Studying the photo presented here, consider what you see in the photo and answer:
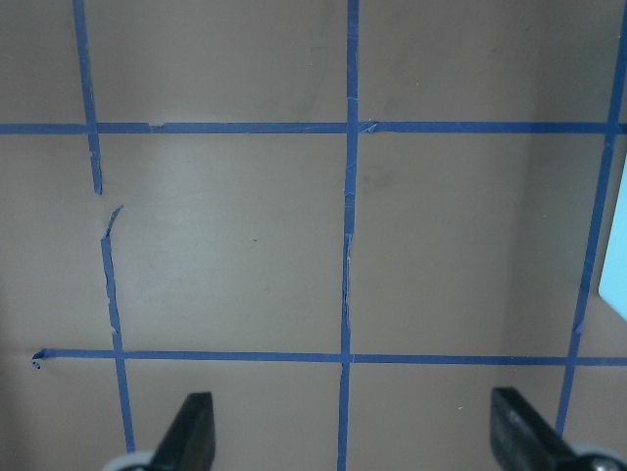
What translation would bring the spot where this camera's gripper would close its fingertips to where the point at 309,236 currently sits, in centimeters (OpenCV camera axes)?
(-2.1, -5.5, 29.3)

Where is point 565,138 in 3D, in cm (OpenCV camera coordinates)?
(23.0, -8.7, 42.1)

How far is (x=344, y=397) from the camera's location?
502 millimetres

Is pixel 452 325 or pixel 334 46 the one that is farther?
pixel 452 325

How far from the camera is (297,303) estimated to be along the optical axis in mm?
473

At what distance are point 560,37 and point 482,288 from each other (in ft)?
0.80

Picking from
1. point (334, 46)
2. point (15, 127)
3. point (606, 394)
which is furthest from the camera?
point (606, 394)

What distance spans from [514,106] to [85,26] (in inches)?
15.59

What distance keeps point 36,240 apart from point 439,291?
0.42 metres

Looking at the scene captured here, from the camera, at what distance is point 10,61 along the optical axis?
416 millimetres

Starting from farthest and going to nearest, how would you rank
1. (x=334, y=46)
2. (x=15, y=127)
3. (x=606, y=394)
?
(x=606, y=394)
(x=15, y=127)
(x=334, y=46)

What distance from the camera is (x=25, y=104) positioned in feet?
1.40

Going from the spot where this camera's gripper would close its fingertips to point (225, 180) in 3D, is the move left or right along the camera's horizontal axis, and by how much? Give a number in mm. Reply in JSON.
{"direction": "left", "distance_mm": 102}

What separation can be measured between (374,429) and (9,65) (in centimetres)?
52.4

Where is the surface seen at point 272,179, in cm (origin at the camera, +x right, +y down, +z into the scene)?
(-4.5, -5.2, 43.9)

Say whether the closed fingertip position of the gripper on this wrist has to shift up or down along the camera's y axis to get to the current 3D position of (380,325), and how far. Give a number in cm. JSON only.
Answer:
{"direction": "down", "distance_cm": 3.8}

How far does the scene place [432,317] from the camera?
1.552 feet

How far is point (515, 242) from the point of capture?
449 millimetres

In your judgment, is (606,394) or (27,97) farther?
(606,394)

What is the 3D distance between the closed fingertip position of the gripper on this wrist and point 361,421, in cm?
38.3

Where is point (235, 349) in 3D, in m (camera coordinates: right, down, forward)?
(-0.091, 0.127, 0.490)

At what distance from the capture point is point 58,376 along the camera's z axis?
0.51 metres

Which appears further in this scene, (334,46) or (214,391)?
(214,391)

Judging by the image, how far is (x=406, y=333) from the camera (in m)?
0.48

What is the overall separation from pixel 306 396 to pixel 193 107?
32.6 centimetres

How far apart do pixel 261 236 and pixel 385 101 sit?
0.18 m

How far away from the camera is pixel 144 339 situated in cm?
48.9
